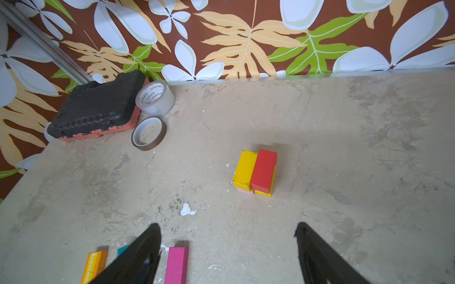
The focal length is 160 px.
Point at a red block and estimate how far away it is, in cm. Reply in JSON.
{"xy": [266, 162], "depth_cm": 26.1}
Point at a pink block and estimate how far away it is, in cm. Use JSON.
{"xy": [177, 258], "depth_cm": 25.4}
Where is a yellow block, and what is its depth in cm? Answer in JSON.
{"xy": [245, 167], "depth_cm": 26.6}
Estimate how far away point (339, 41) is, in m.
0.344
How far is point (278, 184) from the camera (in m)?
0.284
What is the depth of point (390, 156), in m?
0.262
